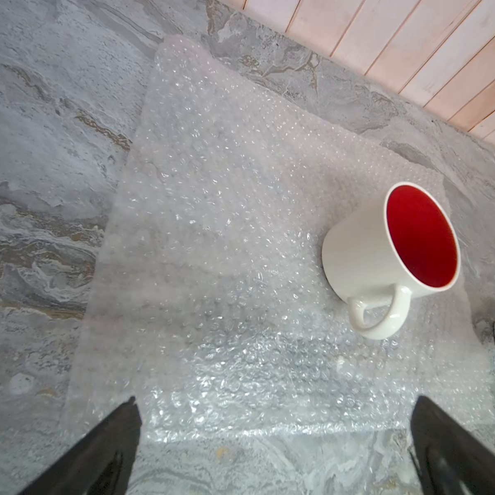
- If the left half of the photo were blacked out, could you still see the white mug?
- yes
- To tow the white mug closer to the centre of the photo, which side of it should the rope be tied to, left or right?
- left
